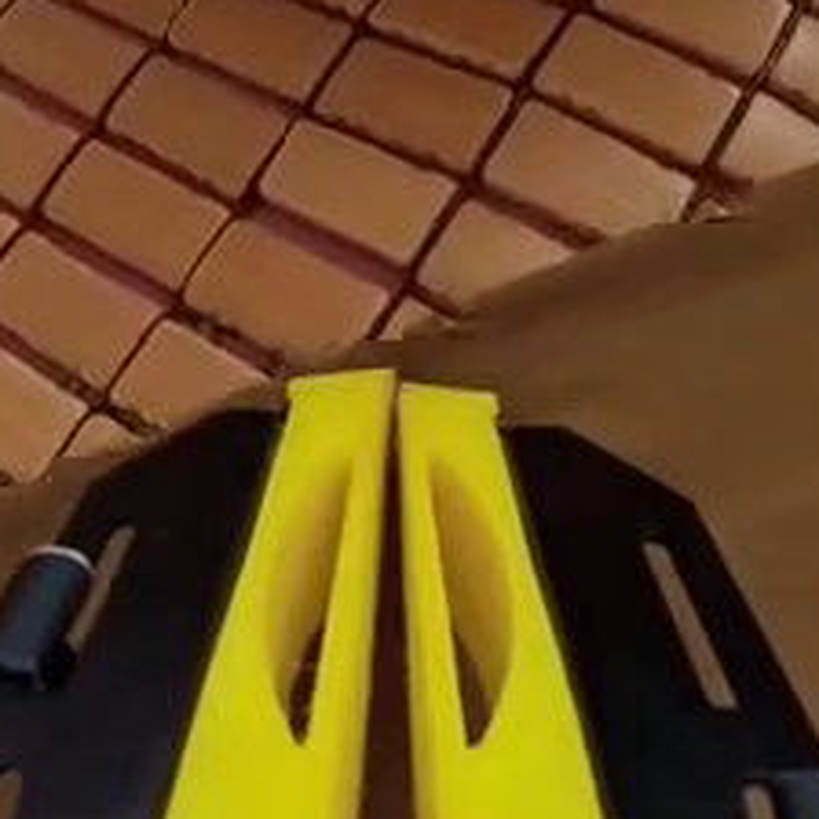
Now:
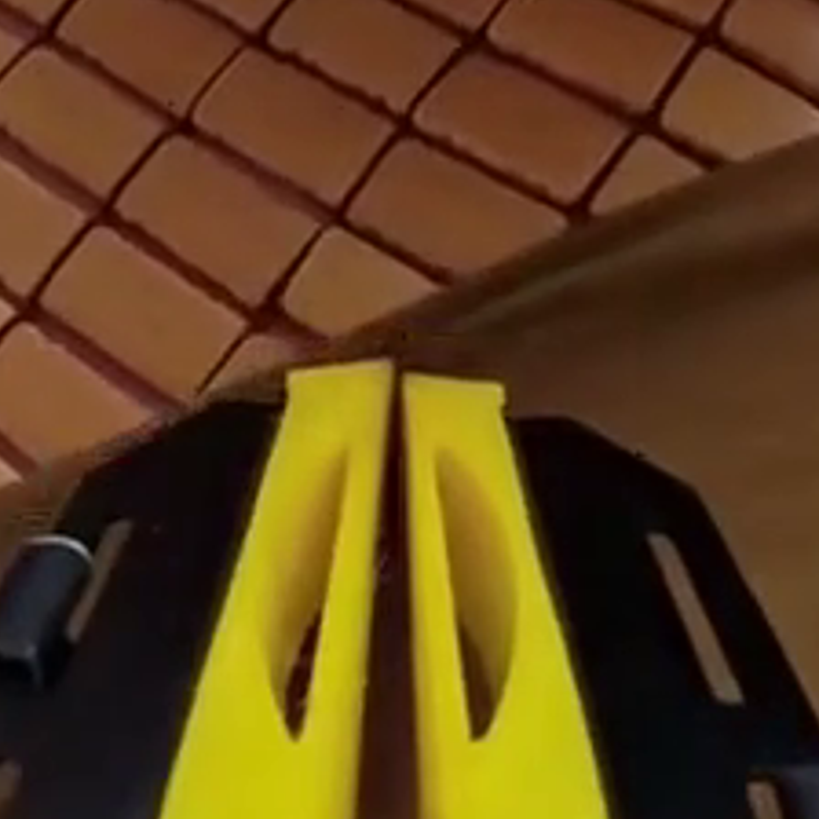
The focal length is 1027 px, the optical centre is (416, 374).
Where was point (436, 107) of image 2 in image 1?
[390, 10]
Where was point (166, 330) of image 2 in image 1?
[157, 225]
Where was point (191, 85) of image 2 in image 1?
[166, 11]
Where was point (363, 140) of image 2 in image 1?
[324, 45]
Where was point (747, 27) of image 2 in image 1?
out of view
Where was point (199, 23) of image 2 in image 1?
out of view
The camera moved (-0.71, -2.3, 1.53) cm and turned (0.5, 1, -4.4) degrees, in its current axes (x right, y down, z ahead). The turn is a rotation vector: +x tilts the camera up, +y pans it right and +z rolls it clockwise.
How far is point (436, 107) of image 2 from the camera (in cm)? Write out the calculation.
Same point in image 1: (390, 10)
Lens distortion: too large to triangulate
Depth ≈ 18.7 cm
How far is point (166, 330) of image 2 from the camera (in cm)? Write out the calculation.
Same point in image 1: (157, 225)
Lens distortion: small
Corrected for the turn = (157, 225) rotated by (-0.5, -1, 4.4) degrees = (150, 213)
Disparity in y = 213 − 330 = -117 px
Pixels from centre = 213 − 374 = -161 px
Depth = (focal length × move down − pixels from centre × move ahead) ÷ disparity = (1027 × (-2.3) − (-161) × 1.53) ÷ (-117) = (-2362.1 − (-246.33)) ÷ (-117) = -2115.77 ÷ (-117) = 18.1 cm
